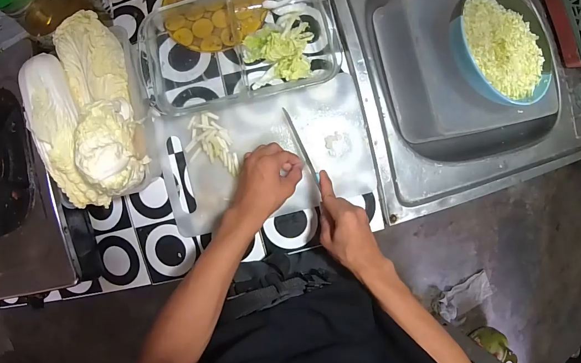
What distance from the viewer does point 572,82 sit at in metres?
0.566

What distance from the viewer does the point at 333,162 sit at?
538mm

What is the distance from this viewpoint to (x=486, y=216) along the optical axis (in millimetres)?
1385

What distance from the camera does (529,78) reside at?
1.480 ft

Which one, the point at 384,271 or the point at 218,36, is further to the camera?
the point at 218,36

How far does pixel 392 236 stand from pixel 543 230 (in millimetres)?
895

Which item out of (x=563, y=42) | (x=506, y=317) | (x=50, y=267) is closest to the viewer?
(x=50, y=267)

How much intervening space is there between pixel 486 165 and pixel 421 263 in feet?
3.145

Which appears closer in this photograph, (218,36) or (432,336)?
(432,336)

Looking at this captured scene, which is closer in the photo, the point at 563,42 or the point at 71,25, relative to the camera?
the point at 71,25

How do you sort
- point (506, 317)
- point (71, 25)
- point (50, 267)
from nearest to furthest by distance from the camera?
point (71, 25) → point (50, 267) → point (506, 317)

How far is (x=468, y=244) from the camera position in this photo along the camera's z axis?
4.575ft

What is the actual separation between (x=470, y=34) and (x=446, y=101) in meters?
0.121

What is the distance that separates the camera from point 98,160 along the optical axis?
1.076 ft

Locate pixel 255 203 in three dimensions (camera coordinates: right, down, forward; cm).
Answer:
(-4.6, 2.9, 44.6)

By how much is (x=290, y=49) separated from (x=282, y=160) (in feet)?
0.550

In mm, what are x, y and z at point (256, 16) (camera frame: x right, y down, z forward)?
(-55, -265, 503)

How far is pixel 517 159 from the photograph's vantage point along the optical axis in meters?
0.561

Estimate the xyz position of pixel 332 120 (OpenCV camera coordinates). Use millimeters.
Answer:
(67, -97, 530)

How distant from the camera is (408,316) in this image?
0.389 m

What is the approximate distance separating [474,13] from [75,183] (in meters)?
0.628

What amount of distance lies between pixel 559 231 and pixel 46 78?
85.19 inches

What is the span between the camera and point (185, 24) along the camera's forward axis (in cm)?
49.1
